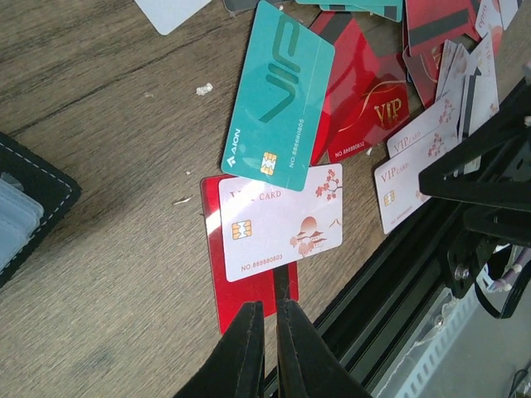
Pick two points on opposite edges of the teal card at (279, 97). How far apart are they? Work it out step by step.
Physical span ≈ 8.5 cm
Opposite edges: (261, 180), (297, 22)
Span in the image = √((297 − 261)² + (180 − 22)²) = 162 px
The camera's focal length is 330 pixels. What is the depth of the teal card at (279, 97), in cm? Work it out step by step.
Distance from the camera = focal length × physical span ÷ span in the image = 330 × 8.5 ÷ 162 = 17.3 cm
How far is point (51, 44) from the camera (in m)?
0.113
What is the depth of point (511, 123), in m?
0.167
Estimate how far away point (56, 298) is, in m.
0.126
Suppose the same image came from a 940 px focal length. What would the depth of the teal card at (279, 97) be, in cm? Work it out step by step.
Distance from the camera = focal length × physical span ÷ span in the image = 940 × 8.5 ÷ 162 = 49.3 cm
